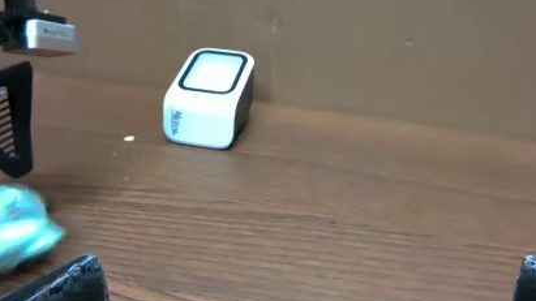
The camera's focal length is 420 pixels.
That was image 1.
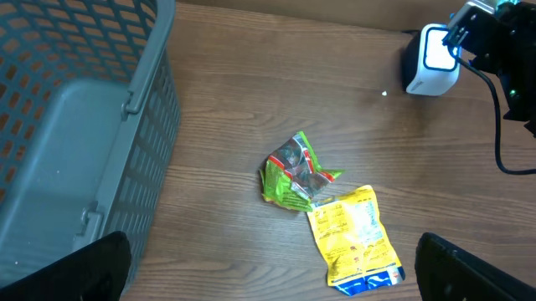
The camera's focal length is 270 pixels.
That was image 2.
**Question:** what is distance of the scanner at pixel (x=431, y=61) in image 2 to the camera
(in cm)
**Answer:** 54.6 cm

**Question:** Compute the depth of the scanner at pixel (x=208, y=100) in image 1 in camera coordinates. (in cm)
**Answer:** 50.7 cm

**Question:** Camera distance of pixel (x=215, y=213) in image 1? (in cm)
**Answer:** 41.7 cm

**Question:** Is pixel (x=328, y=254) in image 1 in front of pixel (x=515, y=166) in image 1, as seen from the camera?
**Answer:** Yes

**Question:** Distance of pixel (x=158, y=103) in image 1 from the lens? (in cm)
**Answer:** 64.6 cm

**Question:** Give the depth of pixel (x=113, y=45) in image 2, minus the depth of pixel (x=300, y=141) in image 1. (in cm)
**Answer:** -15.4 cm

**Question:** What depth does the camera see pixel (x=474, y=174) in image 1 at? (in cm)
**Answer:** 48.6 cm

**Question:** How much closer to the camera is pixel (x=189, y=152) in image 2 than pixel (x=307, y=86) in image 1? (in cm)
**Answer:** 11.9 cm

